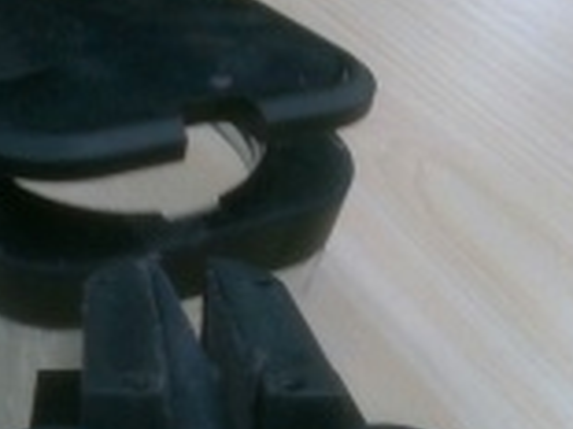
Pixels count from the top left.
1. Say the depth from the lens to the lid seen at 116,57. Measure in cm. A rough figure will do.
Estimated at 14cm.
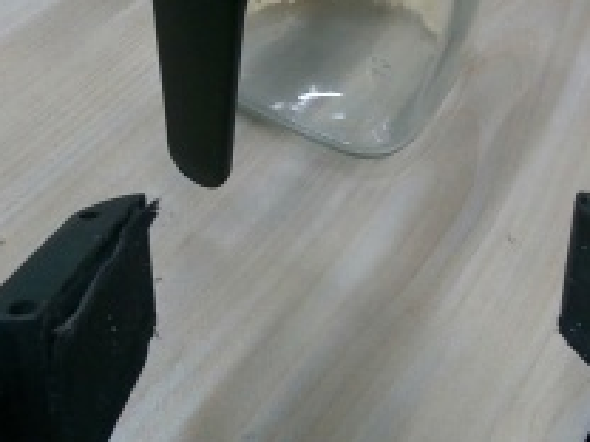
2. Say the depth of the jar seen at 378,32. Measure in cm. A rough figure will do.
Estimated at 20cm.
